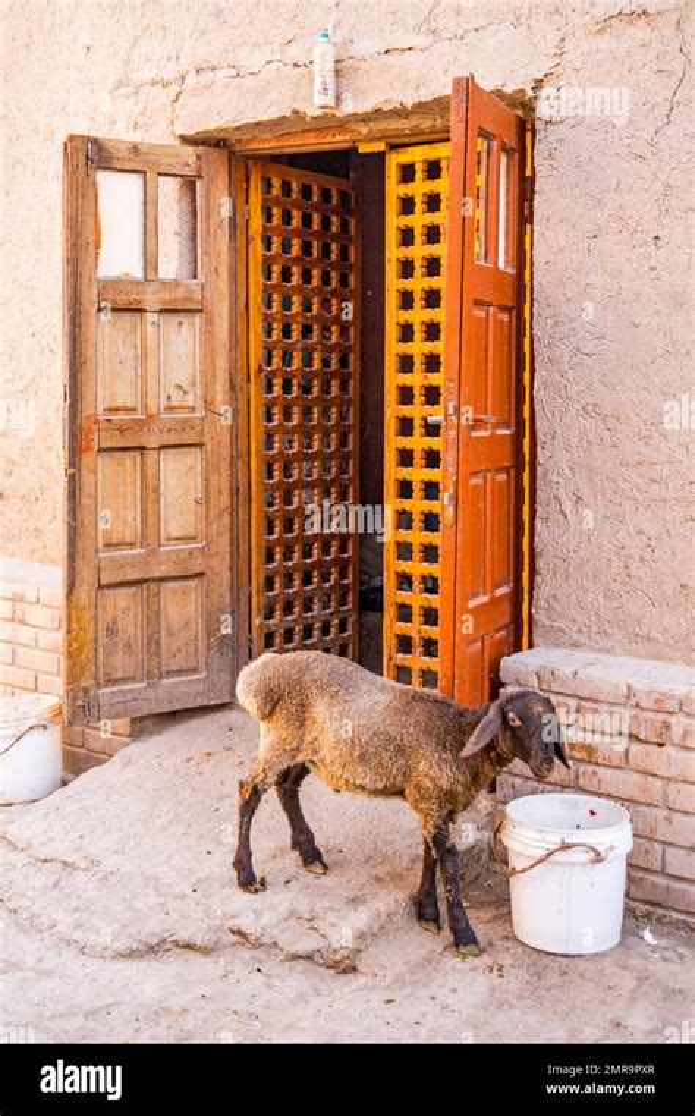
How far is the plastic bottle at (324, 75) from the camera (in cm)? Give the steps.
Edge pixels: (324, 31), (325, 109)
Real size ≈ 36.7 cm
Size in the image = √((325 − 324)² + (109 − 31)²) = 78 px
Focal length ≈ 1330 px
Distance = focal length × real size ÷ size in the image = 1330 × 36.7 ÷ 78 = 625.8 cm
